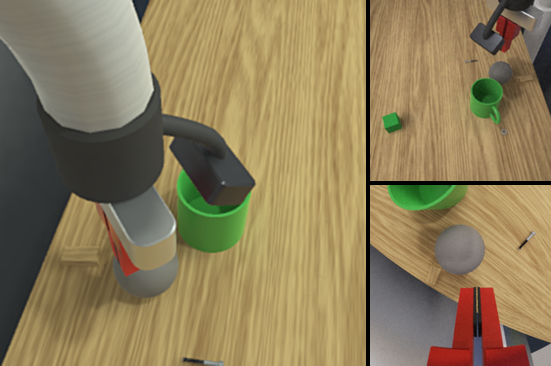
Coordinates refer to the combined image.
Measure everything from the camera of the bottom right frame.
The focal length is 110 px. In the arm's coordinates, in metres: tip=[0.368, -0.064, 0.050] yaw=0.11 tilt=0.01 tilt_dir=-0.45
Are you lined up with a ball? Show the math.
Ball: pixel (459, 249)
Spot straight below the gripper: (476, 268)
Offset right in the image ≈ -0.016 m
Offset up in the image ≈ 0.030 m
Image right, in the arm's axes = (cos(yaw), sin(yaw)) = (cos(0.11), sin(0.11)) = (0.994, 0.110)
Image up, in the arm's axes = (-sin(yaw), cos(yaw)) = (-0.110, 0.994)
Move = offset right × image right + offset up × image up = -0.016 × (0.994, 0.110) + 0.030 × (-0.110, 0.994) = (-0.019, 0.028) m
New position = tip + move = (0.368, -0.064) + (-0.019, 0.028) = (0.349, -0.036) m
Length of the move = √((-0.019)² + 0.028²) = 0.034 m
Lined up (within 0.02 m)? 0.034 ≥ 0.02, so no
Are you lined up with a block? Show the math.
Block: pixel (433, 273)
Spot straight below the gripper: (476, 268)
Offset right in the image ≈ -0.074 m
Offset up in the image ≈ -0.028 m
Image right, in the arm's axes = (cos(yaw), sin(yaw)) = (cos(0.11), sin(0.11)) = (0.994, 0.110)
Image up, in the arm's axes = (-sin(yaw), cos(yaw)) = (-0.110, 0.994)
Move = offset right × image right + offset up × image up = -0.074 × (0.994, 0.110) + (-0.028) × (-0.110, 0.994) = (-0.070, -0.036) m
New position = tip + move = (0.368, -0.064) + (-0.070, -0.036) = (0.298, -0.100) m
Length of the move = √((-0.070)² + (-0.036)²) = 0.079 m
Lined up (within 0.02 m)? 0.079 ≥ 0.02, so no
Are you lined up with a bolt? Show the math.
Bolt: pixel (527, 239)
Spot straight below the gripper: (476, 268)
Offset right in the image ≈ 0.085 m
Offset up in the image ≈ 0.028 m
Image right, in the arm's axes = (cos(yaw), sin(yaw)) = (cos(0.11), sin(0.11)) = (0.994, 0.110)
Image up, in the arm's axes = (-sin(yaw), cos(yaw)) = (-0.110, 0.994)
Move = offset right × image right + offset up × image up = 0.085 × (0.994, 0.110) + 0.028 × (-0.110, 0.994) = (0.081, 0.037) m
New position = tip + move = (0.368, -0.064) + (0.081, 0.037) = (0.449, -0.027) m
Length of the move = √(0.081² + 0.037²) = 0.089 m
Lined up (within 0.02 m)? 0.089 ≥ 0.02, so no
